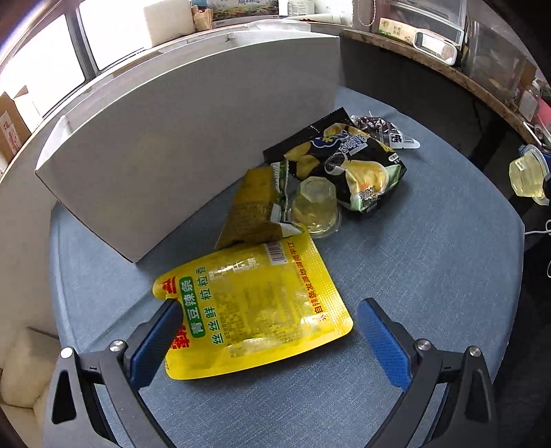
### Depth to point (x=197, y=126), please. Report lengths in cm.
13

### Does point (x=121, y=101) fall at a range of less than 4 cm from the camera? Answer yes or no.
No

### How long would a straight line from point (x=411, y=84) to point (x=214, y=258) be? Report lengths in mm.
1282

